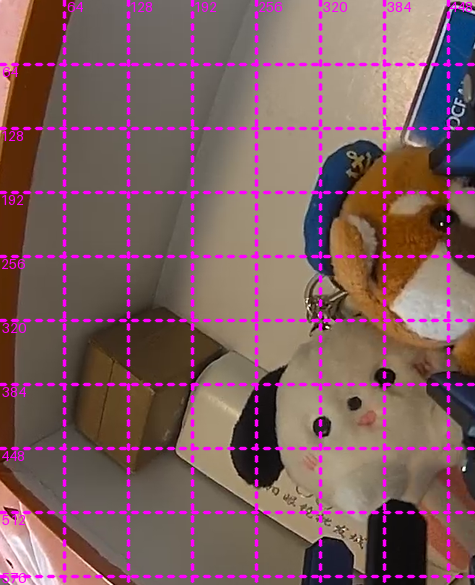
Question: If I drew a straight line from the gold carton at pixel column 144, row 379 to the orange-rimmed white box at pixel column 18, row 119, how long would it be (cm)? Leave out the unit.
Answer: 12.8

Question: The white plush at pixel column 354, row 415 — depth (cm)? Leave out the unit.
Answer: 17.8

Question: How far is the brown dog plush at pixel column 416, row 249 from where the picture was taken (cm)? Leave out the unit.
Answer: 13.5

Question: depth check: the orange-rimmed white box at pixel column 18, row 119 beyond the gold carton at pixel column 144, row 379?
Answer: No.

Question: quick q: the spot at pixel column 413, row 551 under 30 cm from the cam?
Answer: Yes.

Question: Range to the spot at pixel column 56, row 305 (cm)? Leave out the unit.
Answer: 22.6

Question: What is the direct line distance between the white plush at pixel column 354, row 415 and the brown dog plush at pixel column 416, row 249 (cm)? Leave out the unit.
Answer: 6.9

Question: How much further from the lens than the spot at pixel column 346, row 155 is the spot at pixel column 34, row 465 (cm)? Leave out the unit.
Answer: 8.5

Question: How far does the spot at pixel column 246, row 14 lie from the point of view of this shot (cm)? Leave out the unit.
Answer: 22.4

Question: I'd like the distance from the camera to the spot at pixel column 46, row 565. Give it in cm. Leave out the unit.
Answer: 32.7

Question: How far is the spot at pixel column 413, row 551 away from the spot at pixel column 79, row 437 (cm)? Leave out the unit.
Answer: 19.1

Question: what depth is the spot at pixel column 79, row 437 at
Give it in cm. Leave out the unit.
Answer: 27.5

